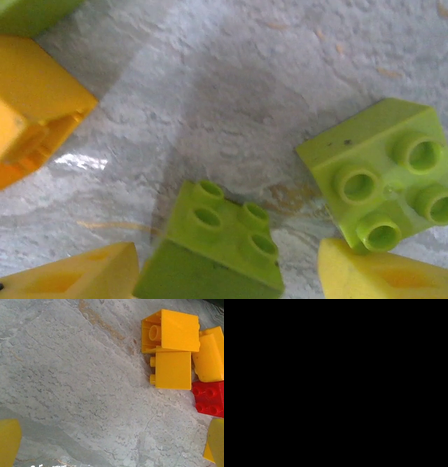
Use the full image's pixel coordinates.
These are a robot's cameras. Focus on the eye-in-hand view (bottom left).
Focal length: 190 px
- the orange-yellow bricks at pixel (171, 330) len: 0.048 m
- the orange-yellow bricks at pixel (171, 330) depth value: 0.148 m
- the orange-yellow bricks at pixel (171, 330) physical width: 0.033 m
